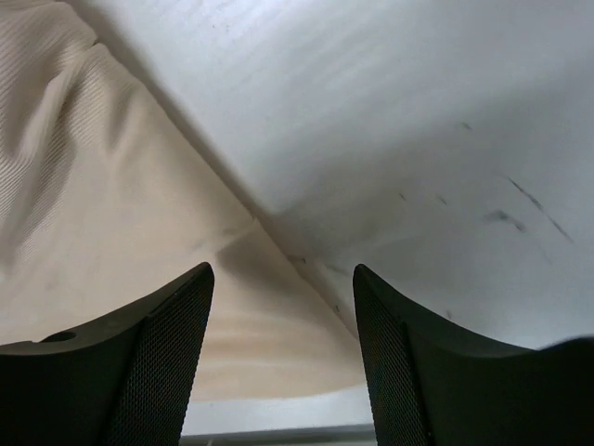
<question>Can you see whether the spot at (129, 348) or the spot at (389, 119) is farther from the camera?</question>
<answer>the spot at (389, 119)</answer>
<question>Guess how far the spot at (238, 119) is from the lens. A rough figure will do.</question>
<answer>13cm</answer>
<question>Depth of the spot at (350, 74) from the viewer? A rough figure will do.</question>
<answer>11cm</answer>
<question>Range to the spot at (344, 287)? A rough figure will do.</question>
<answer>17cm</answer>
